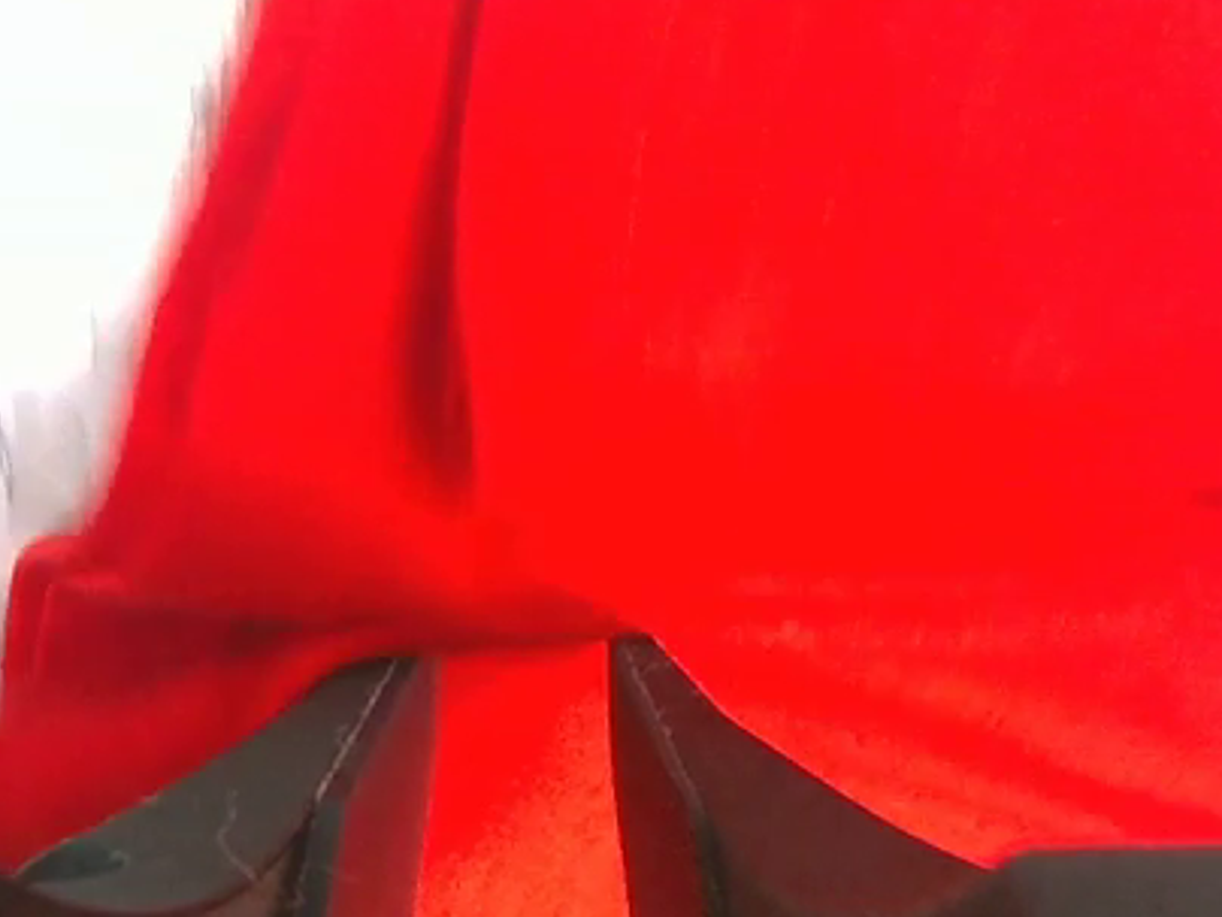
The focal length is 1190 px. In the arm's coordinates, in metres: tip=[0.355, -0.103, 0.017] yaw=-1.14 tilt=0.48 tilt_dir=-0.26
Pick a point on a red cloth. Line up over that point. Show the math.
Red cloth: at (884, 237)
Where the gripper would land: (509, 641)
Error right in the picture ≈ 0.034 m
Error up in the picture ≈ 0.054 m
Picture right, in the arm's axes = (cos(yaw), sin(yaw)) = (cos(-1.14), sin(-1.14)) = (0.418, -0.909)
Picture up, in the arm's axes = (-sin(yaw), cos(yaw)) = (0.909, 0.418)
Move = error right * picture right + error up * picture up = 0.034 * (0.418, -0.909) + 0.054 * (0.909, 0.418) = (0.063, -0.008) m
New position = tip + move = (0.355, -0.103) + (0.063, -0.008) = (0.418, -0.111) m
Length of the move = sqrt(0.063^2 + (-0.008)^2) = 0.064 m
Lined up already (within 0.02 m)? 0.064 >= 0.02, so no
